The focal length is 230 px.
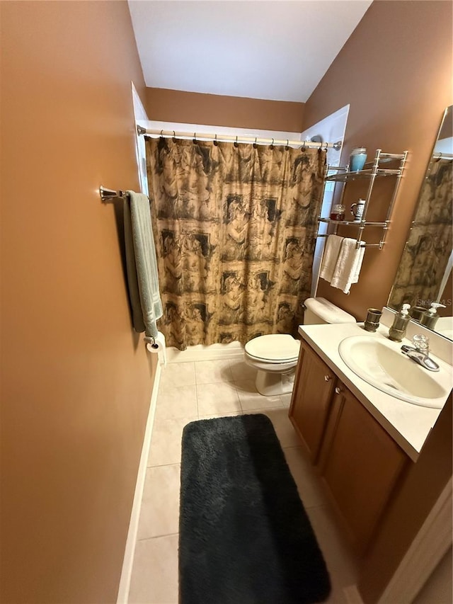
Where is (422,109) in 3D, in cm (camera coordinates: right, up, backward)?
(103, 101, -122)

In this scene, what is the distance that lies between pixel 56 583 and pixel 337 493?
1109 mm

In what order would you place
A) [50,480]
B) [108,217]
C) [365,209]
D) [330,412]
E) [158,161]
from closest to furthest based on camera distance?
[50,480] < [108,217] < [330,412] < [365,209] < [158,161]

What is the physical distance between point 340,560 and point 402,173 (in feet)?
6.66

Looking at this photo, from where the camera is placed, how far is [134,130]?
1.47m

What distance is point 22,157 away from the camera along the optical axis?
1.48ft

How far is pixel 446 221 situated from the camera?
1.13m

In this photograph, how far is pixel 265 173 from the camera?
6.19ft

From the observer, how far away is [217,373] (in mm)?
2242

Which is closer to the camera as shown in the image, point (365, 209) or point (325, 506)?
point (325, 506)

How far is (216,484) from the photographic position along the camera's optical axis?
1.34 meters

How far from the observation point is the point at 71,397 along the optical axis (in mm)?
605

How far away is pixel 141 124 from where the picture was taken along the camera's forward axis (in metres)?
1.68

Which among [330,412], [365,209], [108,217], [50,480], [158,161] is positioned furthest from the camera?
[158,161]

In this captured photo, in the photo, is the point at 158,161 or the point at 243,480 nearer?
the point at 243,480

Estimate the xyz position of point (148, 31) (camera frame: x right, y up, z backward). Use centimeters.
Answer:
(-51, 179, -154)

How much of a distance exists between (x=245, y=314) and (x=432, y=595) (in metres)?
1.84

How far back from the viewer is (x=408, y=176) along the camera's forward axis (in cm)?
132

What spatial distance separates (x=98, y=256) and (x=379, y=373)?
1.44 metres

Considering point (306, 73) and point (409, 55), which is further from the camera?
point (306, 73)

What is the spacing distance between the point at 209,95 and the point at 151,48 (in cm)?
58

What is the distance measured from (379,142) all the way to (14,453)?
2160 millimetres

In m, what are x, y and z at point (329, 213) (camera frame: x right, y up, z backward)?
(0.89, 0.77, -2.02)
